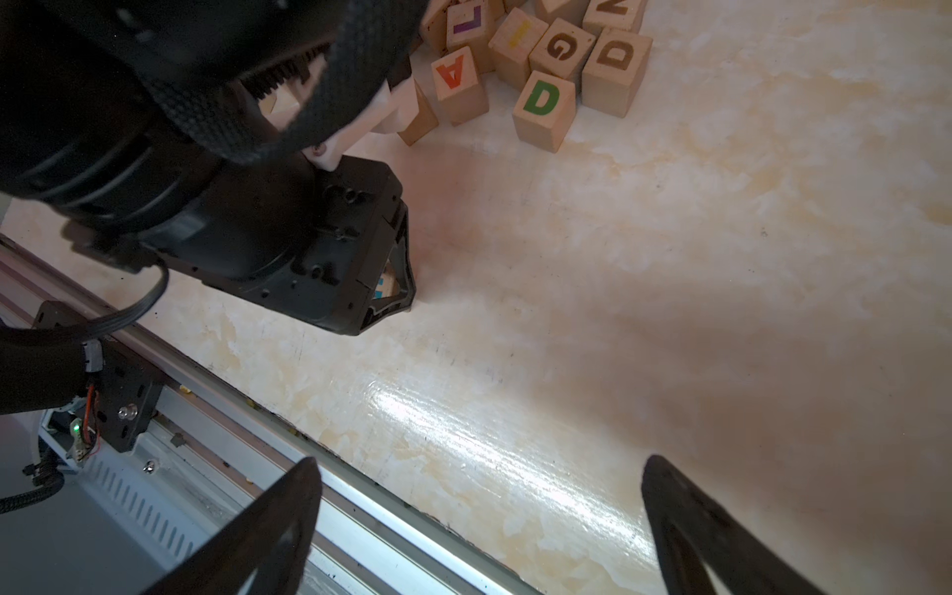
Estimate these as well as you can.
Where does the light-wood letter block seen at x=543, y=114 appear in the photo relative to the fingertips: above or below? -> above
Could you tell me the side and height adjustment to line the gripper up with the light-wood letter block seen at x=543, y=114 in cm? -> 4.0 to the right, 8.7 up
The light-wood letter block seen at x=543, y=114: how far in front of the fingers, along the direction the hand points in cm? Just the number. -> 16.4
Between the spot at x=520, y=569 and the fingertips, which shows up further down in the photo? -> the spot at x=520, y=569
